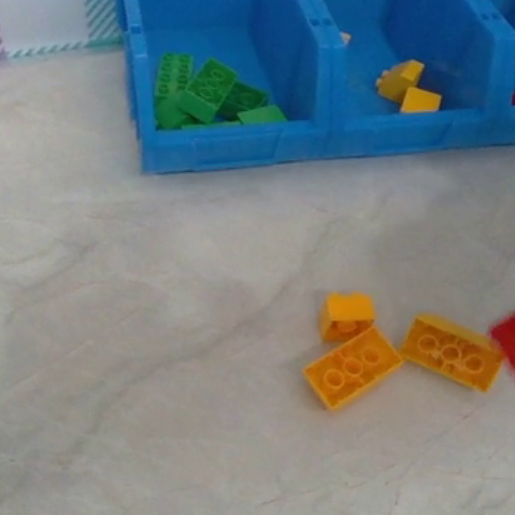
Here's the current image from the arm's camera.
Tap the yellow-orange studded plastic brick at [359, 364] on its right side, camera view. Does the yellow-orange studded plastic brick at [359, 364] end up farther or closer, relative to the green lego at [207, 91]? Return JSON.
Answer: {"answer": "closer"}
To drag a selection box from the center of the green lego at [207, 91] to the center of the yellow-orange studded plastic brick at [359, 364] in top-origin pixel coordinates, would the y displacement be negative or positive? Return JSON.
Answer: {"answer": "positive"}
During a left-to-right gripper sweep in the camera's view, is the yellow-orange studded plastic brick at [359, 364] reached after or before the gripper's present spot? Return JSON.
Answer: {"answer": "after"}
